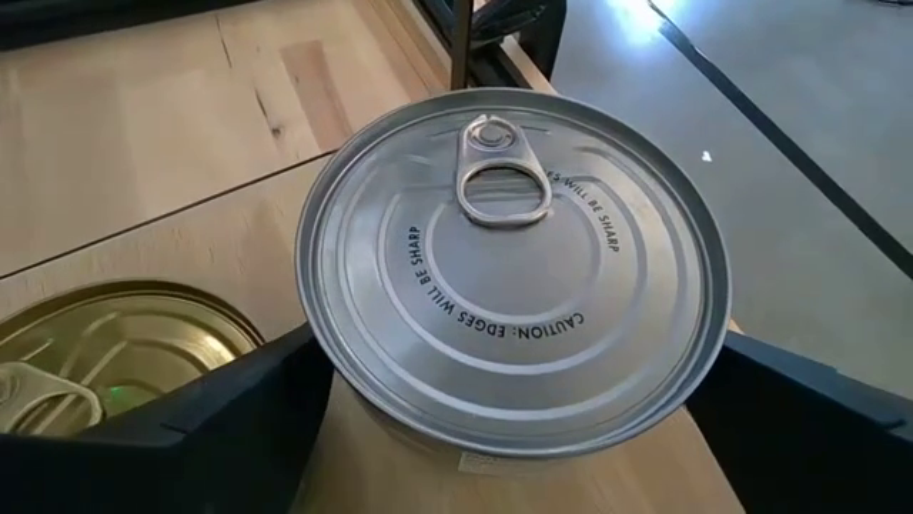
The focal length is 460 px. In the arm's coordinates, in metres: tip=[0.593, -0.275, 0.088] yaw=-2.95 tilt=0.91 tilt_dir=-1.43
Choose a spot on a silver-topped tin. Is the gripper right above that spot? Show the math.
Silver-topped tin: pixel (512, 271)
Going straight down, the gripper lands at: (507, 336)
Error right in the picture ≈ -0.002 m
Error up in the picture ≈ 0.004 m
Picture right, in the arm's axes = (cos(yaw), sin(yaw)) = (cos(-2.95), sin(-2.95)) = (-0.982, -0.190)
Picture up, in the arm's axes = (-sin(yaw), cos(yaw)) = (0.190, -0.982)
Move = error right * picture right + error up * picture up = -0.002 * (-0.982, -0.190) + 0.004 * (0.190, -0.982) = (0.003, -0.004) m
Goal = tip + move = (0.593, -0.275) + (0.003, -0.004) = (0.596, -0.279) m
Length of the move = sqrt(0.003^2 + (-0.004)^2) = 0.005 m
Lined up (within 0.02 m)? 0.005 < 0.02, so yes
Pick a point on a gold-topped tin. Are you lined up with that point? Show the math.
Gold-topped tin: pixel (114, 350)
Going straight down, the gripper lands at: (507, 336)
Error right in the picture ≈ -0.119 m
Error up in the picture ≈ 0.010 m (as if seen from straight overhead; perspective puts the point's pixel below the landing spot)
Picture right, in the arm's axes = (cos(yaw), sin(yaw)) = (cos(-2.95), sin(-2.95)) = (-0.982, -0.190)
Picture up, in the arm's axes = (-sin(yaw), cos(yaw)) = (0.190, -0.982)
Move = error right * picture right + error up * picture up = -0.119 * (-0.982, -0.190) + 0.010 * (0.190, -0.982) = (0.119, 0.013) m
Goal = tip + move = (0.593, -0.275) + (0.119, 0.013) = (0.712, -0.262) m
Length of the move = sqrt(0.119^2 + 0.013^2) = 0.120 m
Lined up (within 0.02 m)? 0.120 >= 0.02, so no
